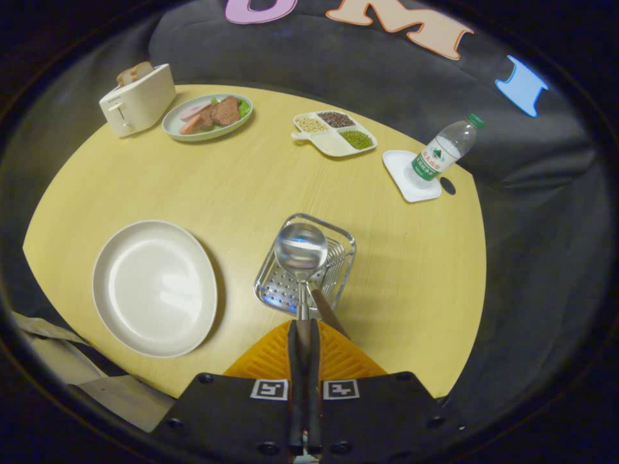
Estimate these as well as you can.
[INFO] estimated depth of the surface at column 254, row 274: 0.269 metres
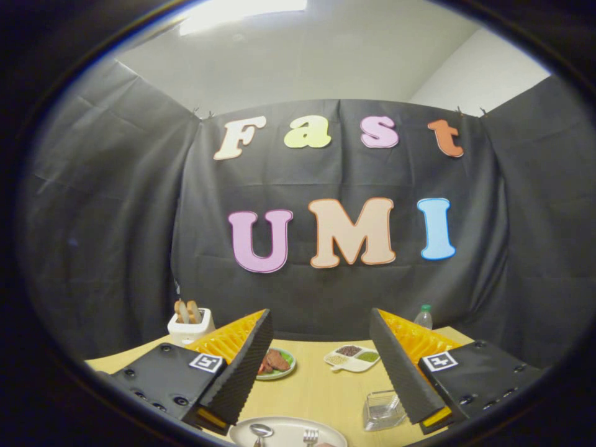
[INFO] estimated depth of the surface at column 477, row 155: 0.647 metres
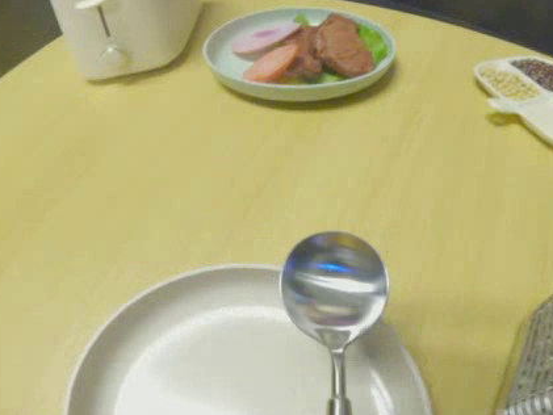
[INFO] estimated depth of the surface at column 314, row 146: 0.371 metres
